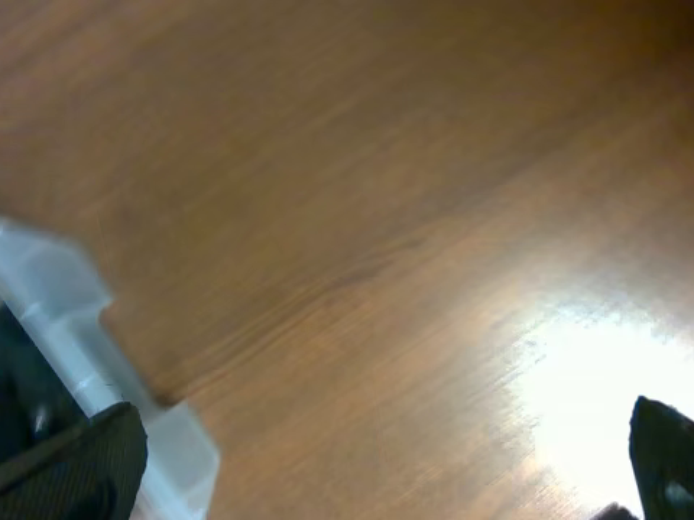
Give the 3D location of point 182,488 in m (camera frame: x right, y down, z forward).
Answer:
(-0.103, 0.144, 0.298)

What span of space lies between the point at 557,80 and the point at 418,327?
0.864ft

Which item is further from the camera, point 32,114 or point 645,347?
point 645,347

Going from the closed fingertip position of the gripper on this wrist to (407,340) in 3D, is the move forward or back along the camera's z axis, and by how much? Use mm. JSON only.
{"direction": "forward", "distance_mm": 325}

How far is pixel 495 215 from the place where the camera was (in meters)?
0.423

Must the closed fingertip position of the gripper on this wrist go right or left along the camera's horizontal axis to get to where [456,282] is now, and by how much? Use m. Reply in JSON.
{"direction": "right", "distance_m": 0.095}

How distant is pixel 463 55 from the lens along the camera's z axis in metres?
0.420

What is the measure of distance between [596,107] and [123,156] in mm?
428

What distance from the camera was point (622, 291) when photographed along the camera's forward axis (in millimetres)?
433

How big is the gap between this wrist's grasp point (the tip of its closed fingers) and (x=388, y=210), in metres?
0.333

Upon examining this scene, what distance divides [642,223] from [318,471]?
0.380 m

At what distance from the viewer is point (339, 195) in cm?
41.4

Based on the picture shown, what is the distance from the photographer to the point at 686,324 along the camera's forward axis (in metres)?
0.438

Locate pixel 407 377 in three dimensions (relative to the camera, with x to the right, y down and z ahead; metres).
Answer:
(0.054, 0.106, 0.420)

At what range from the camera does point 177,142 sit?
407mm

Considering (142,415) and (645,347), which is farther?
(645,347)

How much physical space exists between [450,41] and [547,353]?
0.986 feet

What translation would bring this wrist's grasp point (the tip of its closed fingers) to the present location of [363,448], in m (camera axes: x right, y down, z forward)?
(0.011, 0.134, 0.324)

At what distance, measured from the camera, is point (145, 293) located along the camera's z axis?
407mm

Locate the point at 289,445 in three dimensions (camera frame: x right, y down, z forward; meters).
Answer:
(-0.050, 0.163, 0.414)

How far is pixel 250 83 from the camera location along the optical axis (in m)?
0.410

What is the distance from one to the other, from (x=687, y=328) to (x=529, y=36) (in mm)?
318

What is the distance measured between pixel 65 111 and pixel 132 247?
12.7cm

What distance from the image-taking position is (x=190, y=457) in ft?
1.186
